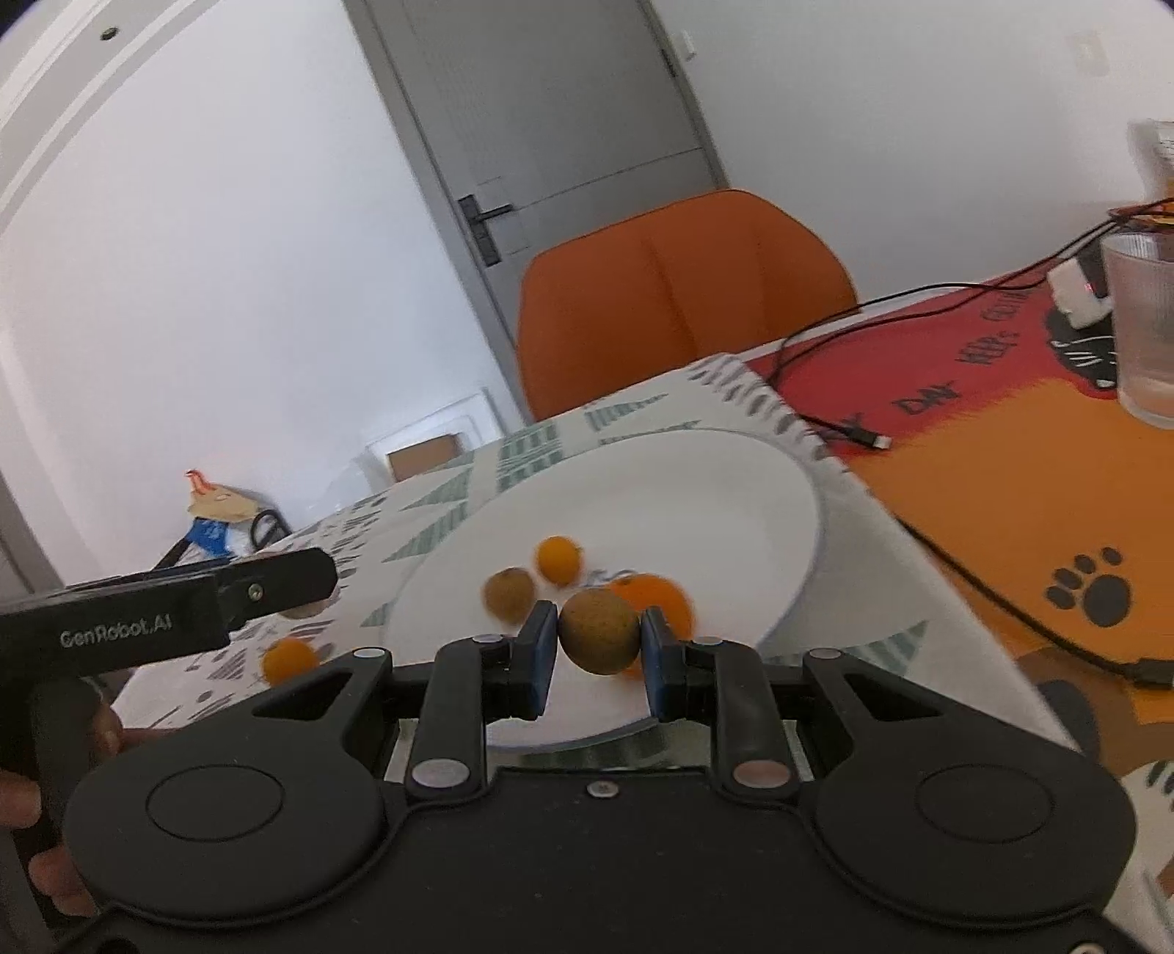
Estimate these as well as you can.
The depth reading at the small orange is 26.9 cm.
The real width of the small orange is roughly 2.5 cm.
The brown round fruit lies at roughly 12.5 cm from the camera.
